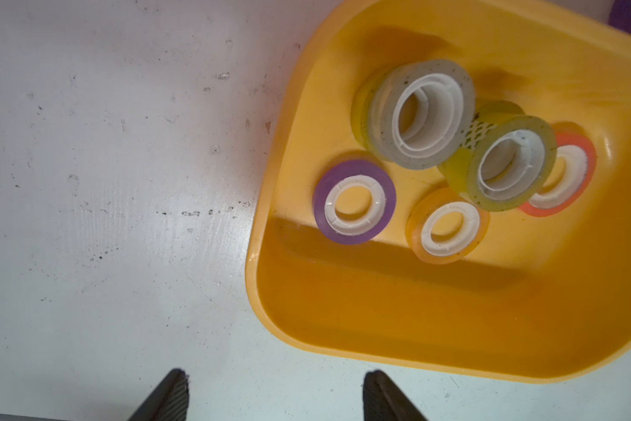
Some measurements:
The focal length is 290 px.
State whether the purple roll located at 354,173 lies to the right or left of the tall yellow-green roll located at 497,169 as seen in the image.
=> left
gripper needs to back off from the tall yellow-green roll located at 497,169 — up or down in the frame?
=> down
